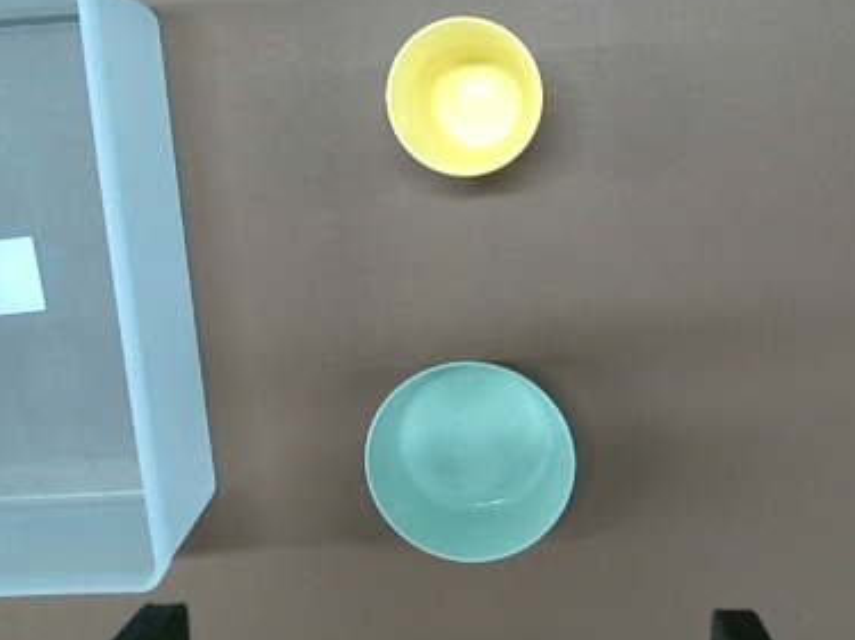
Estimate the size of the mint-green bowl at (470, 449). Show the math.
Real size ≈ 12.1 cm
Opposite edges: (365, 462), (573, 462)
Size in the image = 573 − 365 = 208 px
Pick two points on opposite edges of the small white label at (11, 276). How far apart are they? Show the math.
Real size ≈ 4.6 cm
Opposite edges: (4, 239), (18, 313)
Size in the image = √((18 − 4)² + (313 − 239)²) = 75 px
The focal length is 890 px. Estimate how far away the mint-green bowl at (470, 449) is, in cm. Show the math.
Depth = focal length × real size / size in the image = 890 × 12.1 / 208 = 51.8 cm
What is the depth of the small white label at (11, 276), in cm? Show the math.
Depth = focal length × real size / size in the image = 890 × 4.6 / 75 = 54.6 cm
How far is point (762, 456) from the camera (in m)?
0.544
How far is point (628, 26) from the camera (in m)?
0.504
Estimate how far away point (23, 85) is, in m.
0.518
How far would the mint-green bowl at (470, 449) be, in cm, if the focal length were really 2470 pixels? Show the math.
Depth = focal length × real size / size in the image = 2470 × 12.1 / 208 = 143.7 cm
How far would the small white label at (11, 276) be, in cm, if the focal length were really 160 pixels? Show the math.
Depth = focal length × real size / size in the image = 160 × 4.6 / 75 = 9.8 cm
